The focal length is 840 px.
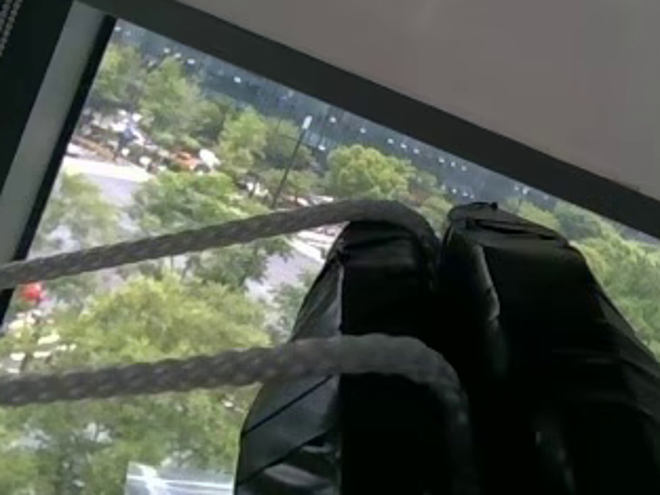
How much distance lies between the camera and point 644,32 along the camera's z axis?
56.5 cm

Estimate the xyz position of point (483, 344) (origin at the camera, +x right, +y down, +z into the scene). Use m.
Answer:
(0.012, 0.008, 0.069)

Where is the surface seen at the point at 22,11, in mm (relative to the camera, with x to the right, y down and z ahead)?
(-207, -158, 544)

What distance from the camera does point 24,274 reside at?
0.106 metres

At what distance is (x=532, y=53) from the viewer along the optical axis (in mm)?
558

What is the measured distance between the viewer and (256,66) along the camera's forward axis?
53.1 centimetres

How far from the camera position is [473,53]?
550 mm

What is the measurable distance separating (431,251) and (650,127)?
1.797 feet

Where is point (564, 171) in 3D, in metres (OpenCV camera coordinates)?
(0.163, -0.054, 0.581)

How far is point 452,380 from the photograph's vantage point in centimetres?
6.6

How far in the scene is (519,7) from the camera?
21.60 inches

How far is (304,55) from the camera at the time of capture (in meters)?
0.534

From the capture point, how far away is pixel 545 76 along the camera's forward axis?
0.564 m
